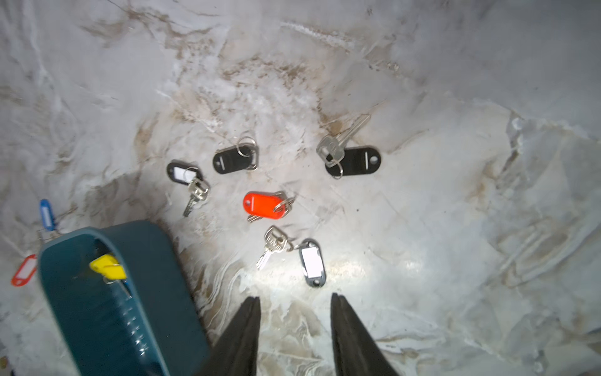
width of the red tag: 2.5 cm
the red tag near [264, 204]–the bare table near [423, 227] distance: 15.0 cm
